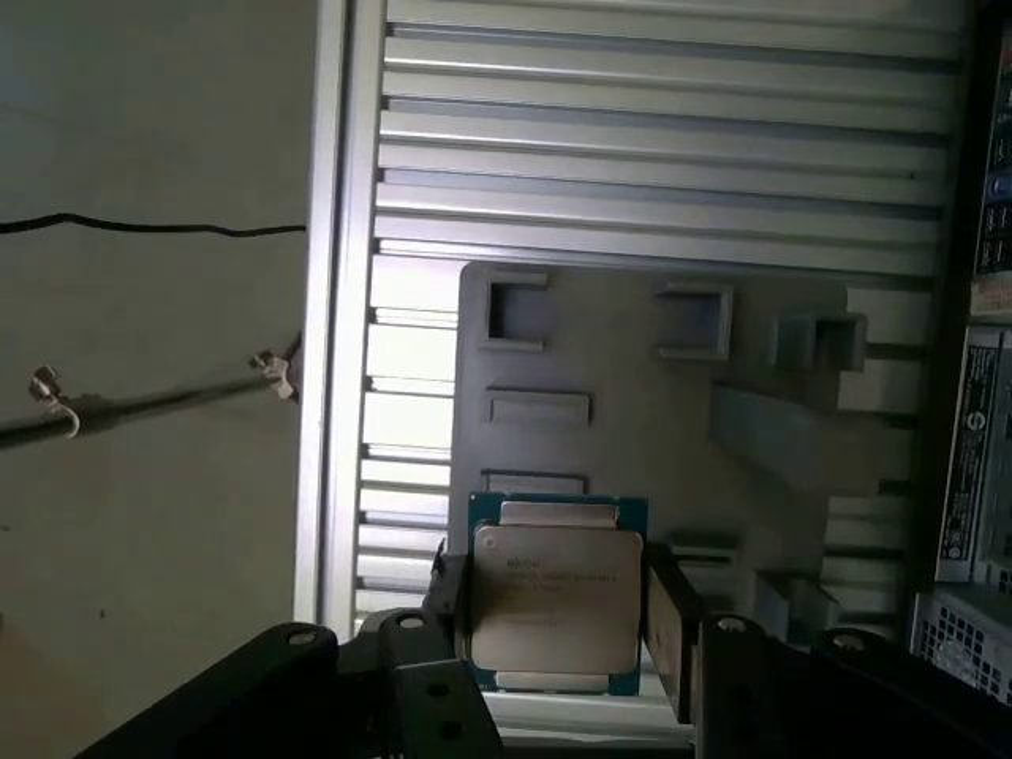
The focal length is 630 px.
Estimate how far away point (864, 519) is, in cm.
36.4
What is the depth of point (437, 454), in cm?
36.6
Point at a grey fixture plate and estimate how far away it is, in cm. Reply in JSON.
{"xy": [633, 397], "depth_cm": 35.4}
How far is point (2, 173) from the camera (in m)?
1.185
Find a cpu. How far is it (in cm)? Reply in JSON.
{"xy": [554, 593], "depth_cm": 15.7}
